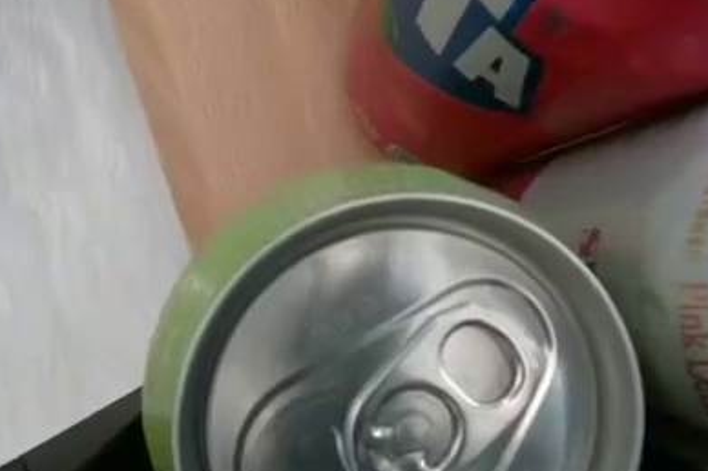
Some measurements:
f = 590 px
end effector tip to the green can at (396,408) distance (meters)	0.04
